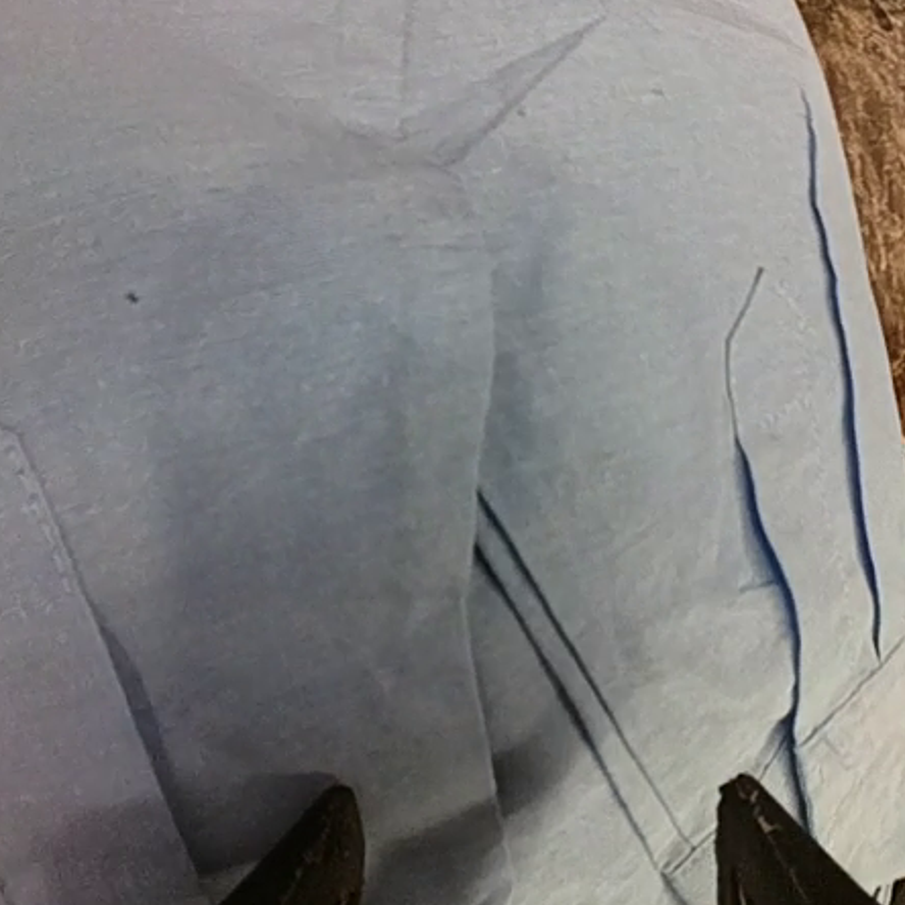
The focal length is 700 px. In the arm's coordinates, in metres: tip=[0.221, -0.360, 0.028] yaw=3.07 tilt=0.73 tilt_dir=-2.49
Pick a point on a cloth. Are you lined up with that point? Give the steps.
Cloth: at (394, 404)
Going straight down, the gripper lands at: (481, 777)
Offset right in the image ≈ -0.012 m
Offset up in the image ≈ 0.061 m
Image right, in the arm's axes = (cos(yaw), sin(yaw)) = (cos(3.07), sin(3.07)) = (-0.997, 0.072)
Image up, in the arm's axes = (-sin(yaw), cos(yaw)) = (-0.072, -0.997)
Move = offset right * image right + offset up * image up = -0.012 * (-0.997, 0.072) + 0.061 * (-0.072, -0.997) = (0.008, -0.062) m
Goal = tip + move = (0.221, -0.360) + (0.008, -0.062) = (0.229, -0.422) m
Distance to move = sqrt(0.008^2 + (-0.062)^2) = 0.063 m
Lined up (within 0.02 m)? 0.063 >= 0.02, so no
